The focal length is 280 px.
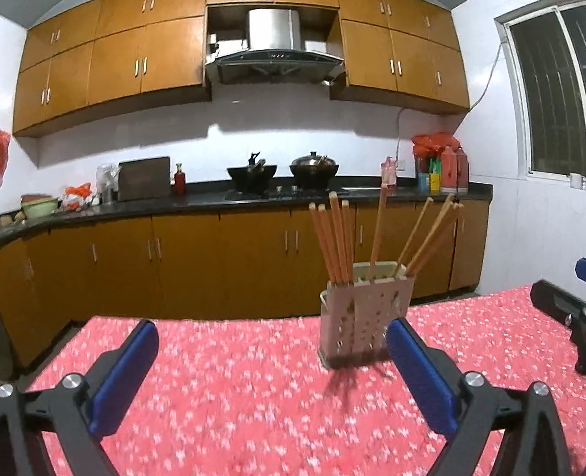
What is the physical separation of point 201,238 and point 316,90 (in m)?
1.41

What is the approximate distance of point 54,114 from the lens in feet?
4.11

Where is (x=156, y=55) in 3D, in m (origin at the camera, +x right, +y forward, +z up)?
(-0.842, 1.325, 1.177)

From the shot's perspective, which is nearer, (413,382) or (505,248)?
(413,382)

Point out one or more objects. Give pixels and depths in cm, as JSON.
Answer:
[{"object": "red flowered tablecloth", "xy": [257, 425], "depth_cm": 27.8}, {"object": "perforated pale utensil holder", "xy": [365, 317], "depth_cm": 37.4}]

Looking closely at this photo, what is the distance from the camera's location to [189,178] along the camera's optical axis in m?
1.89

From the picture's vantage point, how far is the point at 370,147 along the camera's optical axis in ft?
6.82

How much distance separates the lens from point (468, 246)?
5.826 ft

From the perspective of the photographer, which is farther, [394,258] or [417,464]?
[394,258]

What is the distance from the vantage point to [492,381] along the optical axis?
30.2 centimetres

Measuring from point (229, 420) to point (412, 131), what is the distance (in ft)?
7.97

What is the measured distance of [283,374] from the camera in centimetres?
37.6

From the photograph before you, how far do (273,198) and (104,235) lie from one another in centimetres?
100.2

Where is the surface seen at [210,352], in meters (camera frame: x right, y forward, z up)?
(-0.136, 0.420, -0.191)

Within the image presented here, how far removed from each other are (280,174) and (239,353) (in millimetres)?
1714

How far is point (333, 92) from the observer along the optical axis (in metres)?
1.88

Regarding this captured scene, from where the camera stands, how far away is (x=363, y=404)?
309 mm

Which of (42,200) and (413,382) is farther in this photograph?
(42,200)
